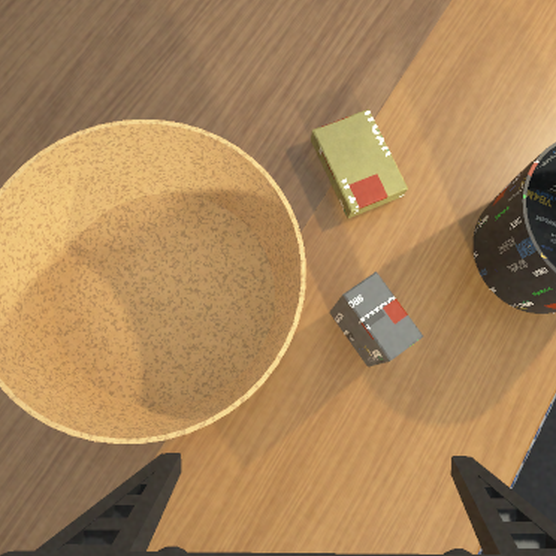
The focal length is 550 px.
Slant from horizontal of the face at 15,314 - 79°
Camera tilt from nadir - 12°
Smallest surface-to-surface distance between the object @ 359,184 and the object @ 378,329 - 42 mm
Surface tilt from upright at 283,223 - 7°
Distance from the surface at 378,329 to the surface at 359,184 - 94 mm
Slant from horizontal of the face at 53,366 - 76°
